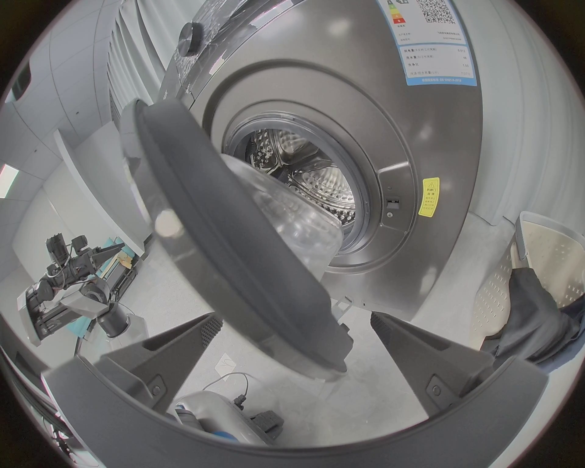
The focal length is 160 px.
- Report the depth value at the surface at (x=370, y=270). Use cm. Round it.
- around 32 centimetres
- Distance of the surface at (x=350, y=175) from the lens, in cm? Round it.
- around 20 centimetres
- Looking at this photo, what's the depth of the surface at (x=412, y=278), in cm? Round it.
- around 26 centimetres
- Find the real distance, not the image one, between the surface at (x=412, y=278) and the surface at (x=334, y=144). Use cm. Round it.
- around 29 centimetres
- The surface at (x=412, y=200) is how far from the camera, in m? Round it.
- around 0.17 metres
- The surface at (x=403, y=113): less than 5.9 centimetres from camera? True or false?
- false
